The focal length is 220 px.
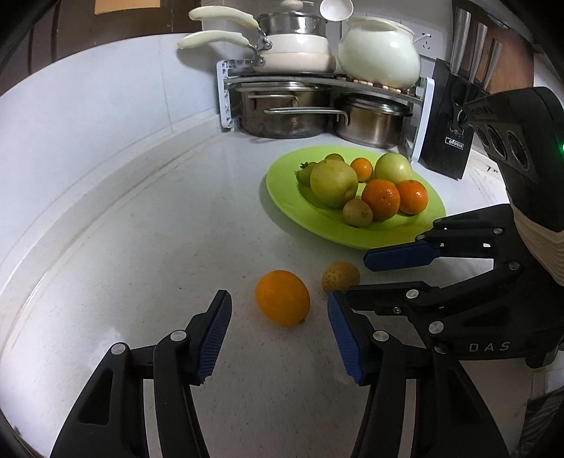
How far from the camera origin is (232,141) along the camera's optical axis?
390 mm

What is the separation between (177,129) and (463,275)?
18.67 inches

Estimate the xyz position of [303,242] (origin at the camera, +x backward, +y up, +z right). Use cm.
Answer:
(-19.4, -0.3, 2.1)

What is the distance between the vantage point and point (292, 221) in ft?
0.705

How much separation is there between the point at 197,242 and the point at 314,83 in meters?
0.333

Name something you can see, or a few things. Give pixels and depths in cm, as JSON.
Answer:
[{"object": "white desk", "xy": [148, 247], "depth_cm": 19.1}, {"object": "orange", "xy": [283, 297], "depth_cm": 12.5}]

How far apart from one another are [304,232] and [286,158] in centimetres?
12.5

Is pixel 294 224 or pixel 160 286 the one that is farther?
pixel 294 224

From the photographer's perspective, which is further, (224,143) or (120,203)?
(224,143)

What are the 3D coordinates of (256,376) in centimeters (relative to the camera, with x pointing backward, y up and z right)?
(-11.4, -8.4, -1.4)

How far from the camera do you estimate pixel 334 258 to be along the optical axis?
0.181 m

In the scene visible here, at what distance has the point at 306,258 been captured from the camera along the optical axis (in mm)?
181

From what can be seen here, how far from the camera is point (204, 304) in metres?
0.150

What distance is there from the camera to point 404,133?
39.9 centimetres

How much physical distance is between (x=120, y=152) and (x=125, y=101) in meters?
0.081

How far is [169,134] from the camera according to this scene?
31.6 cm

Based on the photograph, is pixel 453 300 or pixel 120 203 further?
pixel 120 203

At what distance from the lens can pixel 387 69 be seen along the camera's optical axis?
230 mm
